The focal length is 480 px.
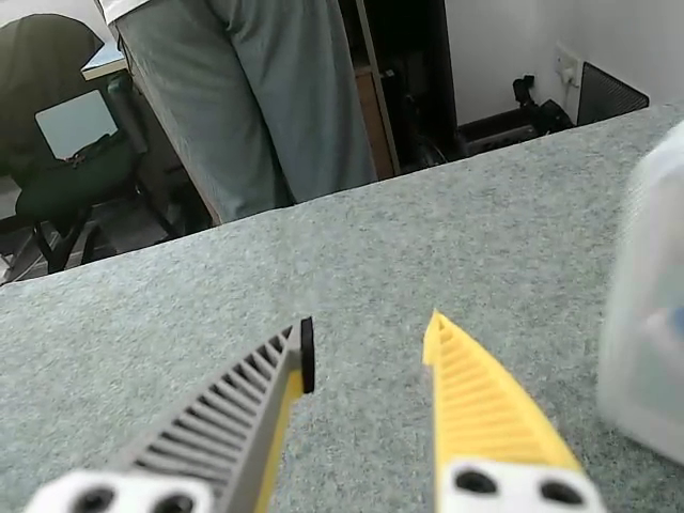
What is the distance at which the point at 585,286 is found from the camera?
369 mm

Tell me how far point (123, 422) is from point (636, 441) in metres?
0.359

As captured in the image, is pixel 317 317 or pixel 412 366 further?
pixel 317 317

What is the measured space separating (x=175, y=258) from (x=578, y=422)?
41.5cm

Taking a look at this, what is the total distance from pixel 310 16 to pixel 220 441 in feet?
2.652

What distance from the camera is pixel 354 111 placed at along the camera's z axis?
0.922 meters

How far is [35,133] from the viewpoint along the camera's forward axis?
66.95 inches

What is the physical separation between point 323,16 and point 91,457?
0.707 meters

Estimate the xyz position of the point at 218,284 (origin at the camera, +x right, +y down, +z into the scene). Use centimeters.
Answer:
(-11.2, 3.4, 48.5)

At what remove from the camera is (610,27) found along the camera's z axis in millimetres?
1213

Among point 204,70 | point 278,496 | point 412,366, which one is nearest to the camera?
point 278,496

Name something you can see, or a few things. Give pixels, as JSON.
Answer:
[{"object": "person", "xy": [257, 96]}]

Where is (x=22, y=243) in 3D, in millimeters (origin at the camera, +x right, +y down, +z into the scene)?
(-1315, -34, 2078)

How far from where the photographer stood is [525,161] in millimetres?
501

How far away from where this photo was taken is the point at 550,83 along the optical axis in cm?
158.6

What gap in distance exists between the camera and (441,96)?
1681 millimetres

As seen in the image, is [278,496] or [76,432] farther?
[76,432]

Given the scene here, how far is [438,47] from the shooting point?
1576 millimetres
